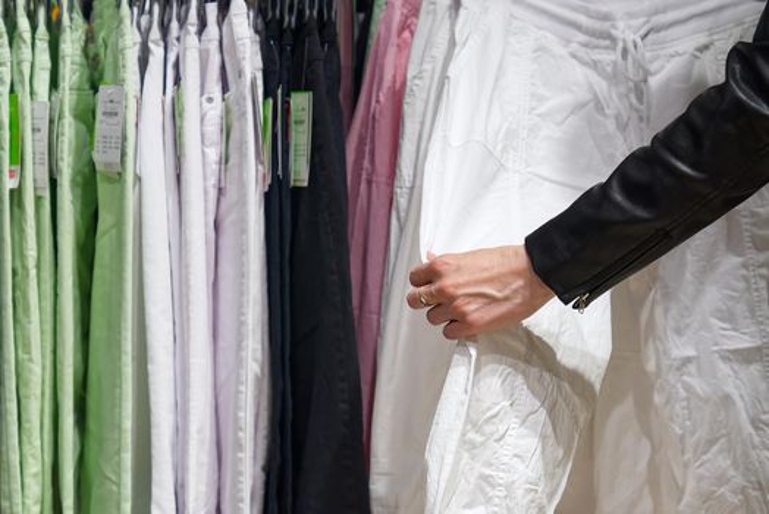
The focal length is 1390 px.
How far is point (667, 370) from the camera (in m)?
1.336
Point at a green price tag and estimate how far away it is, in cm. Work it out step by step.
Location: (301, 137)
Edges: (300, 187), (301, 91)
Apparent span = √((301 − 300)² + (187 − 91)²) = 96 px
True span ≈ 9.5 cm
Distance from the camera = focal length × true span / apparent span = 1390 × 9.5 / 96 = 137.6 cm
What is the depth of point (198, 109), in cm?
135.4
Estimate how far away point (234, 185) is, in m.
1.360
